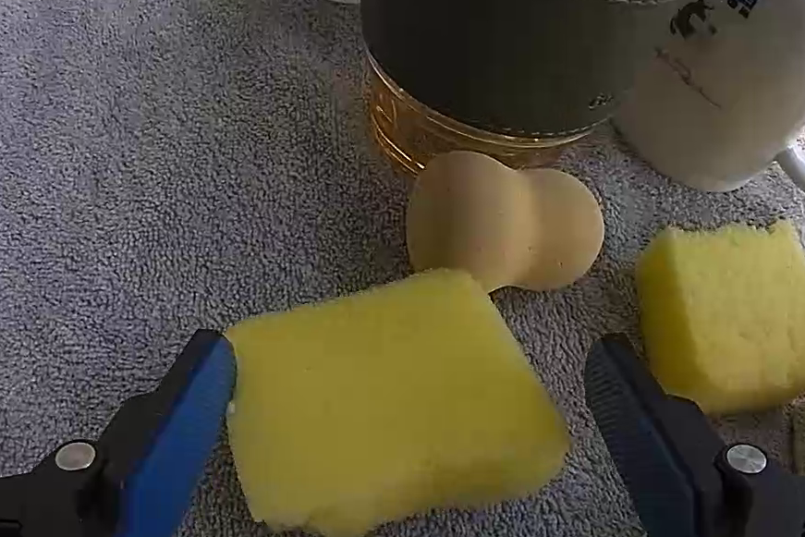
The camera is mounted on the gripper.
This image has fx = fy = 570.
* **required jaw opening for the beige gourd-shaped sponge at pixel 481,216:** 32 millimetres
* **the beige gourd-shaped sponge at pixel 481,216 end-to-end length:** 55 millimetres
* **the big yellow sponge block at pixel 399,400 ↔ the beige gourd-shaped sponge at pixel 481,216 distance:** 49 millimetres
